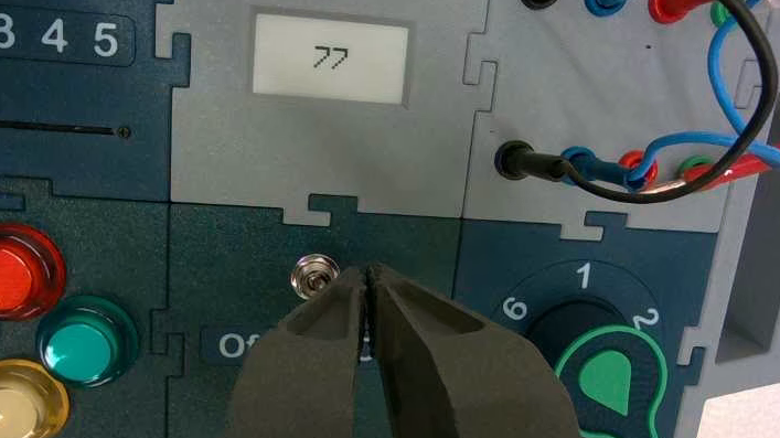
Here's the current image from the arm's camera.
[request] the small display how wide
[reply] 0.024 m.
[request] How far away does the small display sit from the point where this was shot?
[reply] 0.151 m.
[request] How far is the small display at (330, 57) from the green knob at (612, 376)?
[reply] 0.141 m.
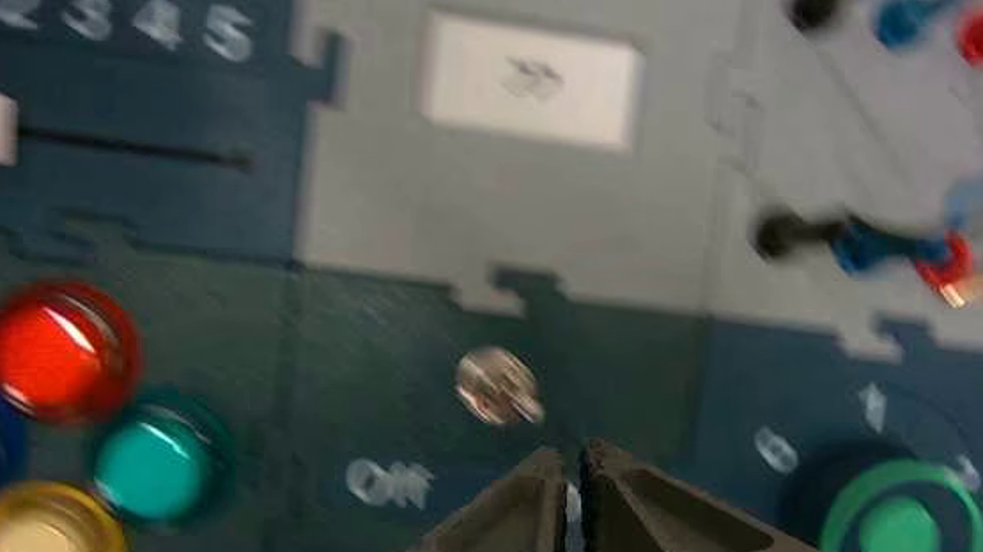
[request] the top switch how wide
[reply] 0.020 m.
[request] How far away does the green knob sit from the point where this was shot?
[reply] 0.177 m.
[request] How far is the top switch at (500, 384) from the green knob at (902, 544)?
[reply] 0.103 m.
